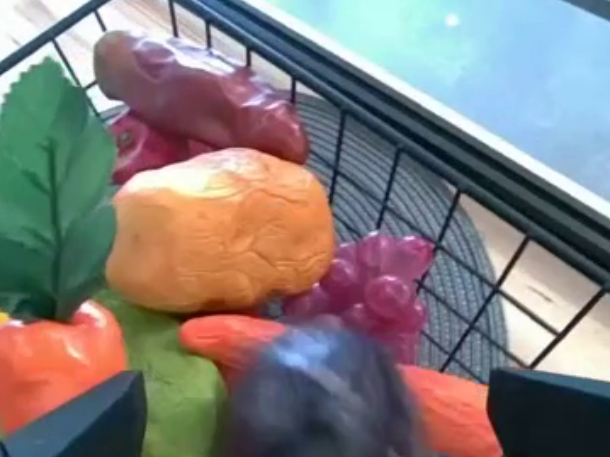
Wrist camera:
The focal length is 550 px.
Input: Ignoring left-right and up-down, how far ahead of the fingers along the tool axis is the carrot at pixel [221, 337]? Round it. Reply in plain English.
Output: 3 inches in the pointing direction.
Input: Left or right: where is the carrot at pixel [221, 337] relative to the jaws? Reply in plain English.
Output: I'd say left.
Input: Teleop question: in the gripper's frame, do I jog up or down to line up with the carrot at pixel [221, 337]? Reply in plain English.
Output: Move the gripper down.
